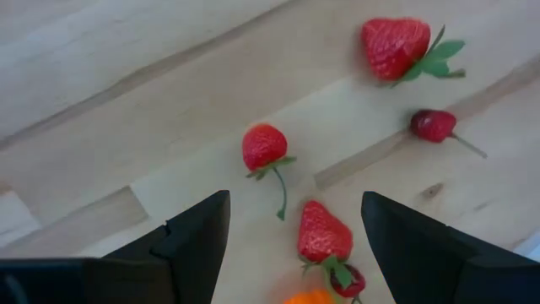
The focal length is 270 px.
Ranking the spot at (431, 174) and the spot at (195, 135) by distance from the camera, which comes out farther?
spot at (431, 174)
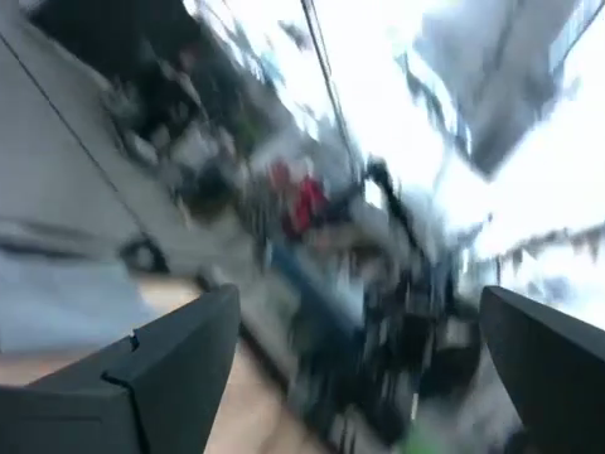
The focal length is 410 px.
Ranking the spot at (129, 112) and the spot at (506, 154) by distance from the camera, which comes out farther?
spot at (129, 112)
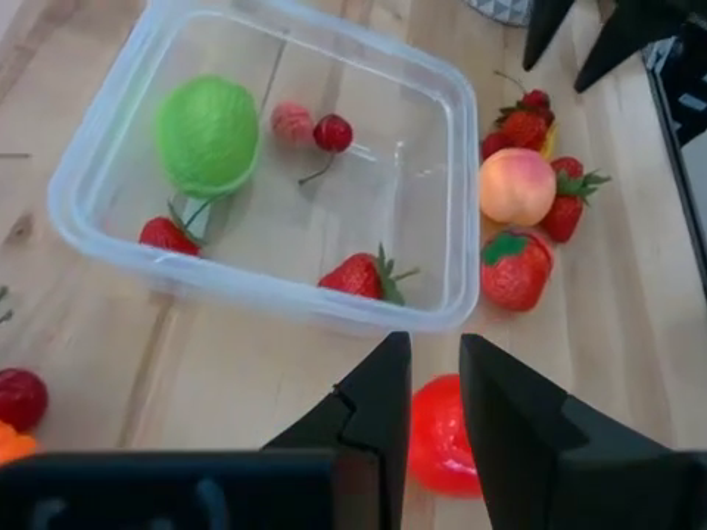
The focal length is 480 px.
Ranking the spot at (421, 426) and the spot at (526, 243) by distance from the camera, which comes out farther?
spot at (526, 243)
